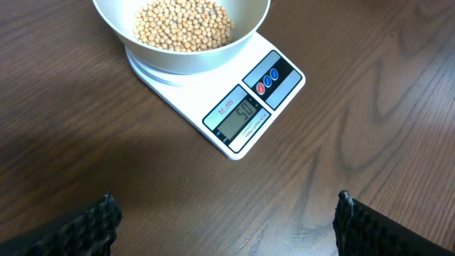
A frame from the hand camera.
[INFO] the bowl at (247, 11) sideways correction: 0.020 m right
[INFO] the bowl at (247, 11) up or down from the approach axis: up
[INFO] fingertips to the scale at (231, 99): 0.190 m
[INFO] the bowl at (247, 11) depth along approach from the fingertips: 0.217 m
